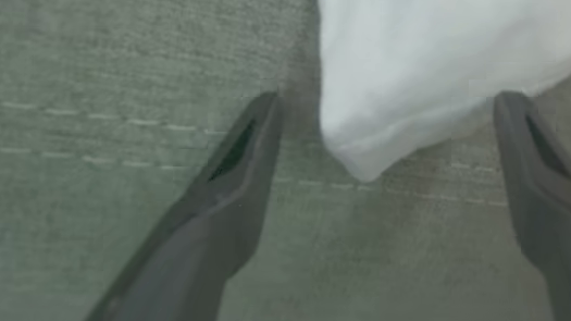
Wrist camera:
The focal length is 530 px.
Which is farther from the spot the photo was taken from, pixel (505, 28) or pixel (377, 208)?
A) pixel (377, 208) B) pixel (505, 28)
A
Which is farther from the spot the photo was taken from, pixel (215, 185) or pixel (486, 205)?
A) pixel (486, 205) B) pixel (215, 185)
A
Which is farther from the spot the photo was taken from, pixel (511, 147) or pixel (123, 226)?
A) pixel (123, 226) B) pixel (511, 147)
A
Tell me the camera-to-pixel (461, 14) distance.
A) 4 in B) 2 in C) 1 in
A
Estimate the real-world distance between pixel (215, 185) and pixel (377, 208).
2 in
